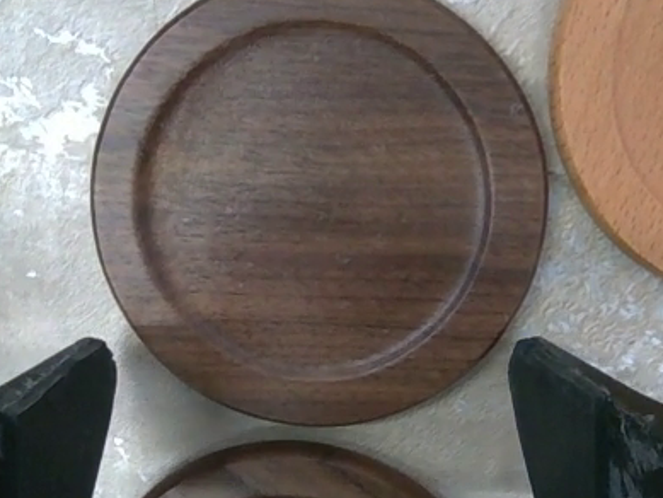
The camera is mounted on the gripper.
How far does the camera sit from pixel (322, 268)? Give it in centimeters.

14.6 cm.

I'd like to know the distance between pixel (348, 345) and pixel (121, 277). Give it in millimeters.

Around 48 mm, point to point.

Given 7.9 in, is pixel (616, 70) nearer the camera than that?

Yes.

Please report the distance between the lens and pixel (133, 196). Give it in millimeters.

Roughly 146 mm.

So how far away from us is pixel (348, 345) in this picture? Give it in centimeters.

14.9 cm from the camera.

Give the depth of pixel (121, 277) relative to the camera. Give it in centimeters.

14.9 cm or so.

